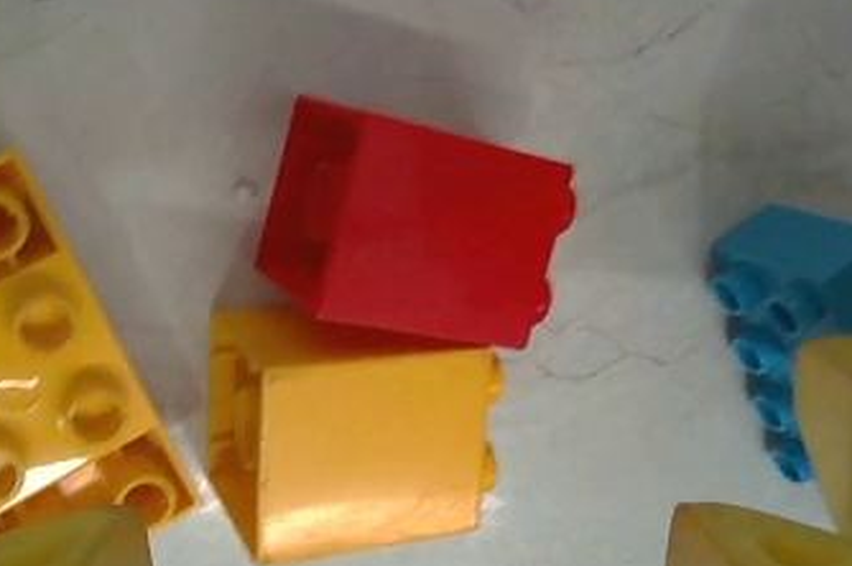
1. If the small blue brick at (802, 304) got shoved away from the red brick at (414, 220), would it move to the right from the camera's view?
yes
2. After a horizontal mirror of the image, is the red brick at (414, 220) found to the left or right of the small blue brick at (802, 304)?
right
